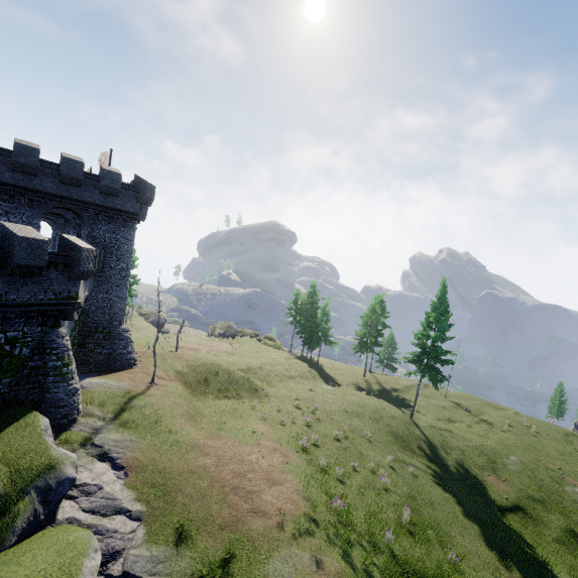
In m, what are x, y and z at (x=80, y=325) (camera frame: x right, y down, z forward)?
(-16.16, 2.91, 25.30)

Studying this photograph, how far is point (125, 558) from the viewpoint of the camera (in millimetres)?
11627

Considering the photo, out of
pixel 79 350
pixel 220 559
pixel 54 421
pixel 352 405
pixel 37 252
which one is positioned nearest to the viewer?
pixel 220 559

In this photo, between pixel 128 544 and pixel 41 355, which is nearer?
pixel 128 544

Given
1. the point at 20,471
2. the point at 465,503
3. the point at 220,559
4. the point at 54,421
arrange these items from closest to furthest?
1. the point at 220,559
2. the point at 20,471
3. the point at 54,421
4. the point at 465,503

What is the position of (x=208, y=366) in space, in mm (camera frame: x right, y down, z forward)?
(-7793, 7670, 31344)

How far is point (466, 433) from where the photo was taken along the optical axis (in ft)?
115

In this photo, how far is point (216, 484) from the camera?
50.5 ft

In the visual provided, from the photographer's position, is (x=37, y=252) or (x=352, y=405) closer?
(x=37, y=252)

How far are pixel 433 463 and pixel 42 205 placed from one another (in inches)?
1459

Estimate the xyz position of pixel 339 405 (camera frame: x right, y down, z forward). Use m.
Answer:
(5.21, 11.96, 32.53)

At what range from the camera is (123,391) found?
21999 millimetres

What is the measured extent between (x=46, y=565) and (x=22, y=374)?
1006 cm

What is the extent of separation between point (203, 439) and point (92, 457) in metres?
5.79

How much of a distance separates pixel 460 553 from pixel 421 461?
422 inches

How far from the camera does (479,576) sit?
1644 centimetres

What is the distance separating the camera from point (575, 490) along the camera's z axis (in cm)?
2665

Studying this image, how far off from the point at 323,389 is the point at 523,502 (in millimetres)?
19487

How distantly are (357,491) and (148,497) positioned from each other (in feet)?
39.4

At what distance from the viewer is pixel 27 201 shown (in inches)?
911

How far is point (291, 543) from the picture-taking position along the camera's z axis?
40.1ft

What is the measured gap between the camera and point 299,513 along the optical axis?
1392 cm

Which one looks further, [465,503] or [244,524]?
[465,503]
